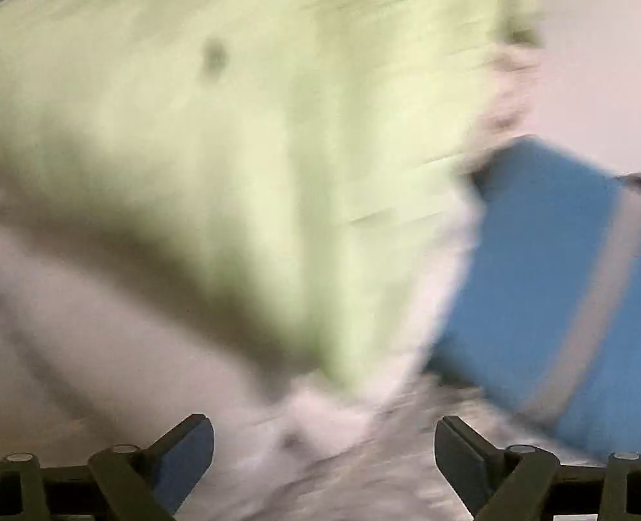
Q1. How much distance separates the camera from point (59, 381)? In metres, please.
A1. 0.354 m

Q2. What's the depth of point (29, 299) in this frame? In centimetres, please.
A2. 33.6 cm

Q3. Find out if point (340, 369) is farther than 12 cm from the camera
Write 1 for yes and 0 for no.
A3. 1

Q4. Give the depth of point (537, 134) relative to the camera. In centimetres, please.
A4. 83.6 cm

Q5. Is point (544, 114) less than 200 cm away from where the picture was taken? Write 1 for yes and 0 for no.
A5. 1

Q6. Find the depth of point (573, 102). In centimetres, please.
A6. 78.6 cm

